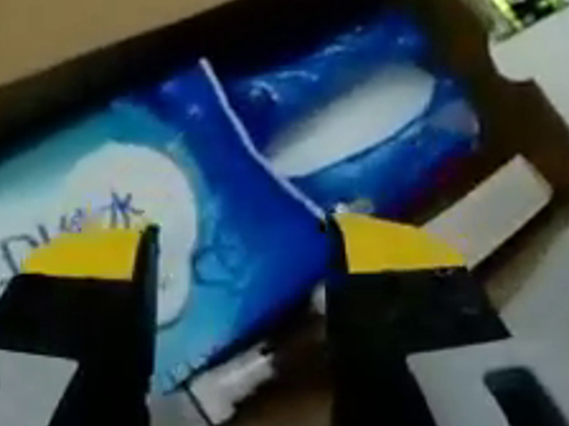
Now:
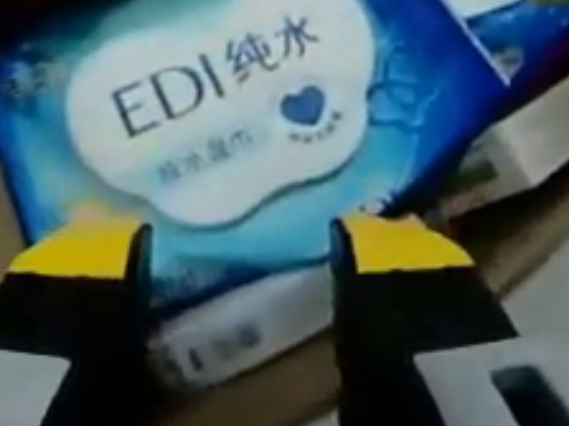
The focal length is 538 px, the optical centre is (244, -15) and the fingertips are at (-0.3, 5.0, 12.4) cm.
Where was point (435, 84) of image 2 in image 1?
[258, 250]
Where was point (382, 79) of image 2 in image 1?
[211, 243]
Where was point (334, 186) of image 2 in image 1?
[162, 339]
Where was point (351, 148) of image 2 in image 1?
[179, 307]
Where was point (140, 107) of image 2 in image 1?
out of view
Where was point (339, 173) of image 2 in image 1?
[172, 326]
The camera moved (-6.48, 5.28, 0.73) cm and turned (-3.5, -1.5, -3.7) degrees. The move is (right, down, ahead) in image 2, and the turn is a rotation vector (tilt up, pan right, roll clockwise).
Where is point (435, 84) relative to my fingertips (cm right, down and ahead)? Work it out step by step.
In image 1: (258, 250)
Lens distortion: significant, but it mostly cancels in the depth
Without the rotation = (258, 250) rotated by (3.5, 1.5, 3.7) degrees = (256, 211)
Disparity in x = 256 − 435 = -179 px
Pixels from centre = 256 − 244 = 12 px
Depth = (focal length × move right − pixels from centre × move ahead) ÷ disparity = (538 × (-6.48) − 12 × 0.73) ÷ (-179) = (-3486.24 − 8.76) ÷ (-179) = -3495 ÷ (-179) = 19.5 cm
Right of the camera ≈ 7.4 cm
Down from the camera ≈ 3.8 cm
Offset = (right, down, depth) − fingertips = (7.4, 3.8, 19.5) − (-0.3, 5.0, 12.4) = (7.7, -1.2, 7.1) cm
Would closing now pinch that exact spot? no
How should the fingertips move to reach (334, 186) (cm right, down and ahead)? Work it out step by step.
In image 1: (162, 339)
Lens distortion: too large to triangulate
Estimated depth ≈ 17.0 cm
Right of the camera ≈ 3.0 cm
Down from the camera ≈ 6.8 cm
Offset = (right, down, depth) − fingertips = (3.0, 6.8, 17.0) − (-0.3, 5.0, 12.4) = (3.3, 1.8, 4.6) cm
Would closing now pinch that exact spot? no
